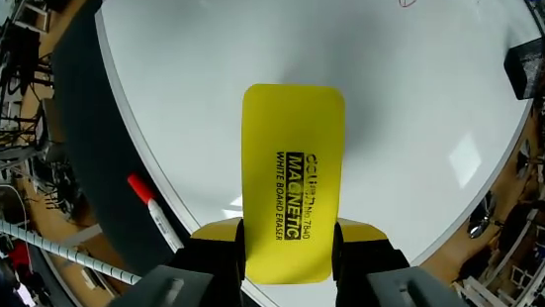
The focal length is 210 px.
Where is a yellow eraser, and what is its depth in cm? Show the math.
Position in the image: (294, 123)
Edges: (242, 184), (339, 184)
Apparent size = 339 - 242 = 97 px
Real size ≈ 4.4 cm
Distance from the camera = focal length × real size / apparent size = 210 × 4.4 / 97 = 9.5 cm
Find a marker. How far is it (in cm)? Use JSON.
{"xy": [139, 187], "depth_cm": 18.2}
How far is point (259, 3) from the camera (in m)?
0.186
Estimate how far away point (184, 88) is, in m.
0.185
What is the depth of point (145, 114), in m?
0.185
